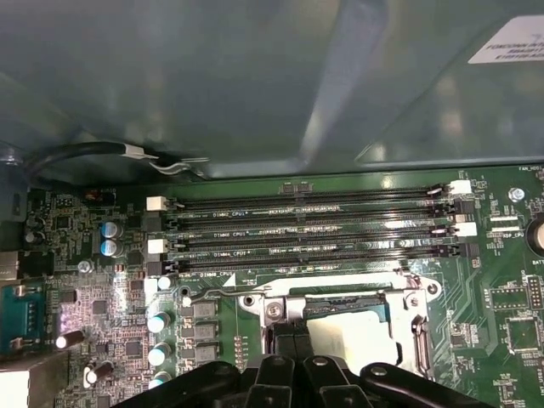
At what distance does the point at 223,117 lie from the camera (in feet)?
0.366

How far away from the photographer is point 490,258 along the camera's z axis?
0.176m

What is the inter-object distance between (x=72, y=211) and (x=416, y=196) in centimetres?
18.0

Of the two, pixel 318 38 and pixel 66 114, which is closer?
pixel 318 38

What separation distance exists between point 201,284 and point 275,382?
83mm

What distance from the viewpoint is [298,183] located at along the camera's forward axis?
0.177m

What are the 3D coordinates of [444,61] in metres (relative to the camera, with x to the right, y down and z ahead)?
(0.041, -0.035, 0.079)

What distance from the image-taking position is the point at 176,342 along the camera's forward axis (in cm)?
16.7

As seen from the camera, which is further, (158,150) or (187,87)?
(158,150)

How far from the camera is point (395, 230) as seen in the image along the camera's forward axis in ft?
0.571

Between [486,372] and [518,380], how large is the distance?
0.017m

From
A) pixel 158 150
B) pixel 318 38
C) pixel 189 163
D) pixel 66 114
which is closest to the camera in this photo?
pixel 318 38

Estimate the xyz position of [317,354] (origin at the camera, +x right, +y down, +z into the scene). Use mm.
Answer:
(22, 69, 159)

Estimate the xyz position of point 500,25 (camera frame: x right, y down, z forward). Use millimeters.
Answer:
(46, -37, 67)

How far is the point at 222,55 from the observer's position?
76 mm

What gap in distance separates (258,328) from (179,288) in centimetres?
4.4

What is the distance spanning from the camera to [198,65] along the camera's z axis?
81 millimetres

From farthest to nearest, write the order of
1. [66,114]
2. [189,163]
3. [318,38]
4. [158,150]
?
[189,163] → [158,150] → [66,114] → [318,38]

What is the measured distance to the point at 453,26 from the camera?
0.067 m

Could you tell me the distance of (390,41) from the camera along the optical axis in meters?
0.071

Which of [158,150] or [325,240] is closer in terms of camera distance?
[158,150]

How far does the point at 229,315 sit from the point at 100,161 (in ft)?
0.307

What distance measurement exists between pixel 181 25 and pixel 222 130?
0.057m
